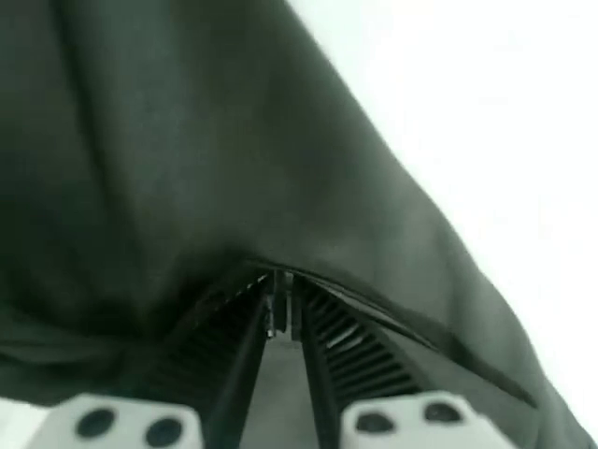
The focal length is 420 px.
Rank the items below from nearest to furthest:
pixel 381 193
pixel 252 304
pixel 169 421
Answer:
pixel 169 421, pixel 252 304, pixel 381 193

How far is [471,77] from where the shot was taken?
135 millimetres

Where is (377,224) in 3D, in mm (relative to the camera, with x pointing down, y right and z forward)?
(0, 22, 138)

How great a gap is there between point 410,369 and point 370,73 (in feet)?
0.292

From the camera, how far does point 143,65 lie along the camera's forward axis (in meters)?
0.121

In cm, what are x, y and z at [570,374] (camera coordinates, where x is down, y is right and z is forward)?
(5.7, 10.0, 16.1)

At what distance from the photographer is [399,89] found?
0.438 ft

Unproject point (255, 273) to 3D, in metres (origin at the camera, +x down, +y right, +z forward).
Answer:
(0.016, -0.017, 0.135)

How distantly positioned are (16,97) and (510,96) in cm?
14.9

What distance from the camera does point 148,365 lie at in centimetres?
8.9

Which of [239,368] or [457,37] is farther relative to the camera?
[457,37]

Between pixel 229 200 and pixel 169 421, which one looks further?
pixel 229 200

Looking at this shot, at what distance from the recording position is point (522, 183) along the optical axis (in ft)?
0.473

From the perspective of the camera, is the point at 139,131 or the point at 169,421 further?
the point at 139,131

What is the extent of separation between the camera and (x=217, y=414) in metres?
0.078

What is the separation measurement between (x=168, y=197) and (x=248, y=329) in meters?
0.051

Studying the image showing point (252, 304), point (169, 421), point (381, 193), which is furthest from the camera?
point (381, 193)

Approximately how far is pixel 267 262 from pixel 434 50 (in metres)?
0.085

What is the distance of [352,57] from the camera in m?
0.131

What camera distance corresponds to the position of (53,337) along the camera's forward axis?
0.129 metres

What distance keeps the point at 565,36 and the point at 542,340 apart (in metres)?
0.106

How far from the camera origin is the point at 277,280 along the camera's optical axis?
0.413 ft
